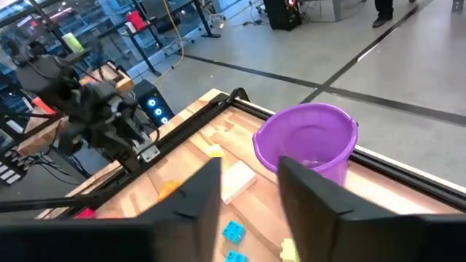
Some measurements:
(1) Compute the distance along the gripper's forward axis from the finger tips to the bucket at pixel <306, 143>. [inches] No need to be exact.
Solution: 14 inches
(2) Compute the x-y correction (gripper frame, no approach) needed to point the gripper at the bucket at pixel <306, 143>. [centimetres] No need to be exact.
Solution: right: 14 centimetres, down: 14 centimetres
